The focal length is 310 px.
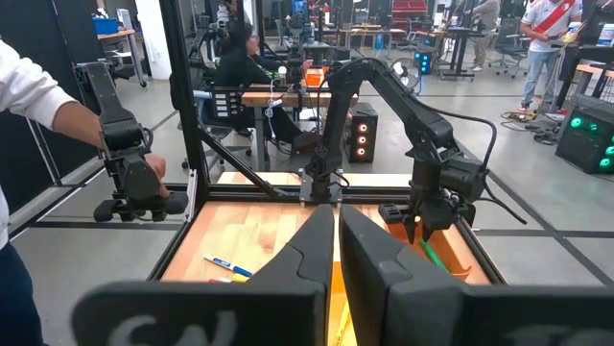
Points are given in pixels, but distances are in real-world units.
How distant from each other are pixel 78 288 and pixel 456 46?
5582mm

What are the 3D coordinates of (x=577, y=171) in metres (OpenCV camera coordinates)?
(2.360, -0.013, 2.689)

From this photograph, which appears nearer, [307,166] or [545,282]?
[307,166]

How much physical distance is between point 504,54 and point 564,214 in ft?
15.26

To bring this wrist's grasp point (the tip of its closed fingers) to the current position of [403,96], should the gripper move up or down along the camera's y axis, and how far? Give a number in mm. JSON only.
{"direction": "up", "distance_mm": 175}

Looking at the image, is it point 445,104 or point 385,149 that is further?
point 445,104

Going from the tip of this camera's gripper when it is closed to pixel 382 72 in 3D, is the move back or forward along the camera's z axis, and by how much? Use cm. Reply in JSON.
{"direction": "forward", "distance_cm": 55.5}

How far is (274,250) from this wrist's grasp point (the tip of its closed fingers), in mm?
655

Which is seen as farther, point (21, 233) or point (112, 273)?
point (21, 233)

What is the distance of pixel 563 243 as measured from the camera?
187.3cm

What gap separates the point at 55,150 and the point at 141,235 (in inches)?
48.16

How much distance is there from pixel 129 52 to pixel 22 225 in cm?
370.9

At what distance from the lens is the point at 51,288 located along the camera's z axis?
1.65 metres

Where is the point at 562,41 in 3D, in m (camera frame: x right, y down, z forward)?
(2.720, -1.389, 3.275)

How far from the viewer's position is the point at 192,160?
0.84 metres

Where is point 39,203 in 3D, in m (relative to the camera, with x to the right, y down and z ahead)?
(-2.064, 0.234, 2.395)

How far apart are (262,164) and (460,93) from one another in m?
3.79

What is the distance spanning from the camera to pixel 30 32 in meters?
2.22

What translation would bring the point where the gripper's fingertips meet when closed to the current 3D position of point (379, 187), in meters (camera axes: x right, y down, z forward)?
(0.209, 0.026, 0.827)

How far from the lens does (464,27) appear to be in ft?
15.82

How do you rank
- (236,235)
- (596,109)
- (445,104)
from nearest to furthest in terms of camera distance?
(236,235) → (596,109) → (445,104)

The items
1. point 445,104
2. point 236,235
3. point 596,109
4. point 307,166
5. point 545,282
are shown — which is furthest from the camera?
point 445,104

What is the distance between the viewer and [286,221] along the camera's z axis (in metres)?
0.83

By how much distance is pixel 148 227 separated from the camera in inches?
83.43

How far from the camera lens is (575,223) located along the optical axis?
2047 mm

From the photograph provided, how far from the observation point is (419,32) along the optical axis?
4.98 metres

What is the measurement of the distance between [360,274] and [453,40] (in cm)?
597.2
